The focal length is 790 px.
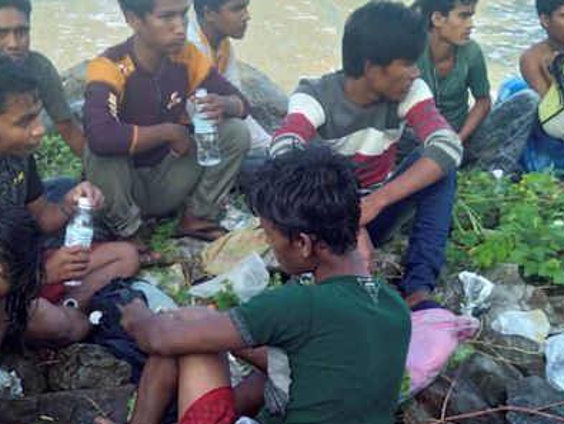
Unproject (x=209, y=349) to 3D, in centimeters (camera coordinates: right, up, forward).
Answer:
(-25, -47, 270)

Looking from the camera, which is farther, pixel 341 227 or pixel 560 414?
pixel 560 414

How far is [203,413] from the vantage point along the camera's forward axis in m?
2.79

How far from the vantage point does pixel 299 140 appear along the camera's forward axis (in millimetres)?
4438

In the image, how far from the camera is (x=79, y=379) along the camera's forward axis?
401cm

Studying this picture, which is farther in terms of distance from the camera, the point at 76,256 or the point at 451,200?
the point at 451,200

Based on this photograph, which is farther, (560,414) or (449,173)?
(449,173)

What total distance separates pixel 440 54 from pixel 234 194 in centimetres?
192

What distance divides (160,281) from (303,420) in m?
2.36

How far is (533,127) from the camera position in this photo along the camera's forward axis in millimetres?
6430

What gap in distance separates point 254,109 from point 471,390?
15.0 feet

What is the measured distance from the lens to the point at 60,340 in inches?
160

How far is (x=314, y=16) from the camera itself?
50.0 ft

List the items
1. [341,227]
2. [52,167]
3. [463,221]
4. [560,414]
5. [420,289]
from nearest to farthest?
[341,227]
[560,414]
[420,289]
[463,221]
[52,167]

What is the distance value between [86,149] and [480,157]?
3385mm

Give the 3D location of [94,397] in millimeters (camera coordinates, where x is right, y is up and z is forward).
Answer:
(-890, -883, 3713)

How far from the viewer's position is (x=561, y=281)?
447 cm

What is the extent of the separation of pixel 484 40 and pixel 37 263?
1188cm

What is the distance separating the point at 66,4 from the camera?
1552 cm

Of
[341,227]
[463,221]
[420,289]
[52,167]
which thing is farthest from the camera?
[52,167]

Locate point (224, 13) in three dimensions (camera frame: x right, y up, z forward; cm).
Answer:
(-43, 149, 614)

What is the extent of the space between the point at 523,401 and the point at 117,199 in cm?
269

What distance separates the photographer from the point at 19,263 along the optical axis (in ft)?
9.72
